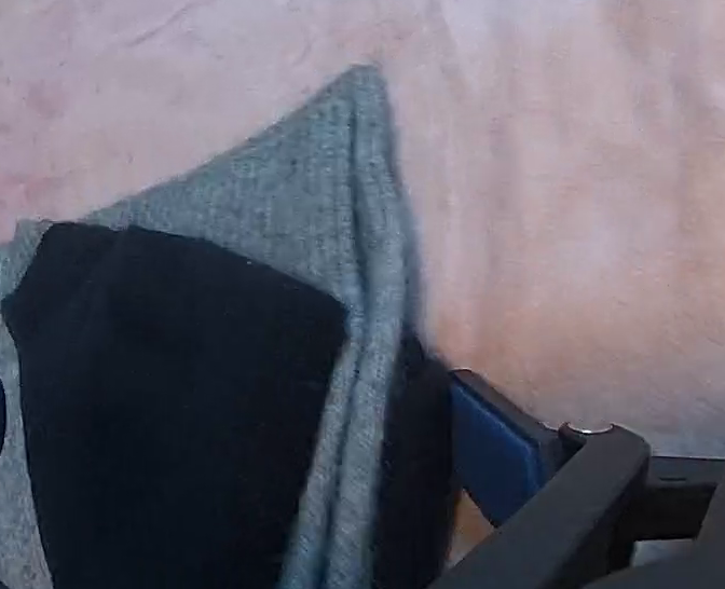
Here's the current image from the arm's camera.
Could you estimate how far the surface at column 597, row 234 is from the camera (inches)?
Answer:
Approx. 5.7 inches.
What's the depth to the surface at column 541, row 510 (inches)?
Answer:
Approx. 3.2 inches.
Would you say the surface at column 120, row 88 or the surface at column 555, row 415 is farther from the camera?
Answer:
The surface at column 120, row 88.
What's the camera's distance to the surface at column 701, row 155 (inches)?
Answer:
Approx. 5.2 inches.
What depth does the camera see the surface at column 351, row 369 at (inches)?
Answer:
Approx. 6.4 inches.
